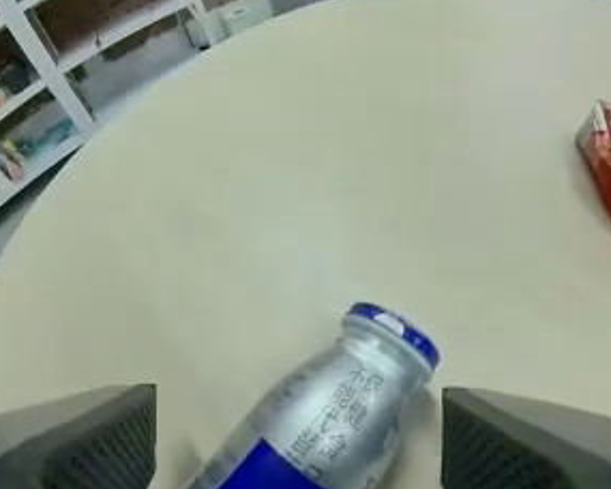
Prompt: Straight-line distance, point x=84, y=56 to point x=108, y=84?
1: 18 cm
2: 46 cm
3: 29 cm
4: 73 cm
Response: 4

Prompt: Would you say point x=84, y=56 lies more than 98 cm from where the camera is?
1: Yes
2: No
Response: 1

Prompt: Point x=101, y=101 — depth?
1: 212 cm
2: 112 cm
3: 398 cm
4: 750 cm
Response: 1

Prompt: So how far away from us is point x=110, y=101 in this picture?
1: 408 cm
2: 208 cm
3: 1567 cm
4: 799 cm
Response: 2

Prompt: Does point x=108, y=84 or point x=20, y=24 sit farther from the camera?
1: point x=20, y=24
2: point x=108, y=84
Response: 2

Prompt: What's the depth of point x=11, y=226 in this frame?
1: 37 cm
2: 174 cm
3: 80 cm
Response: 2

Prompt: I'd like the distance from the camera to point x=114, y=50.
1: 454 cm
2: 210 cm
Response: 2

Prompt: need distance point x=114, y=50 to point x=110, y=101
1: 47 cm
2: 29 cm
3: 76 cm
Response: 1

